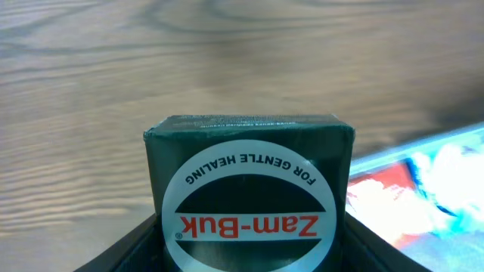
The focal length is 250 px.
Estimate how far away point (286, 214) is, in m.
0.072
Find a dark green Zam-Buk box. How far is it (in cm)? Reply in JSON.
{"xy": [249, 171], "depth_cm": 6.9}
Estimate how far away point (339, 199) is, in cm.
7.2
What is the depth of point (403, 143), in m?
0.319
